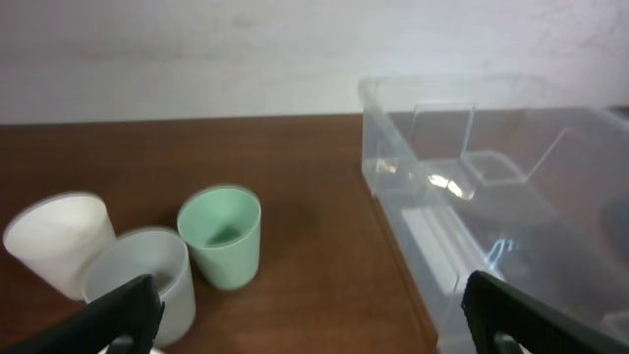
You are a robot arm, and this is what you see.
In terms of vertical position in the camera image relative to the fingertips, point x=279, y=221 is further up.
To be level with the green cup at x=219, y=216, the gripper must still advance 22 centimetres.
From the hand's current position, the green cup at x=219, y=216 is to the left.
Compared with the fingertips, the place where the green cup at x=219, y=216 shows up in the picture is higher.
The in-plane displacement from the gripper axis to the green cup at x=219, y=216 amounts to 10 centimetres left and 12 centimetres down.
